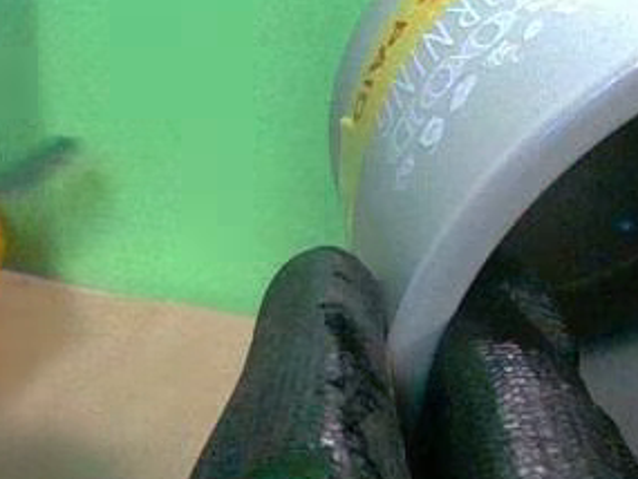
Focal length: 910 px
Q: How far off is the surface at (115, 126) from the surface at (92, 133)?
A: 1.0 centimetres.
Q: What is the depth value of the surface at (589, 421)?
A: 6.6 centimetres.
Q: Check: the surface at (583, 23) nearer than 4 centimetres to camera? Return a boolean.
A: False
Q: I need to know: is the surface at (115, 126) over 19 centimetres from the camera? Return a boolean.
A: True
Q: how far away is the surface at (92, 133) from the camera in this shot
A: 35.7 centimetres.
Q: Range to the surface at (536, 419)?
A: 6.6 centimetres.
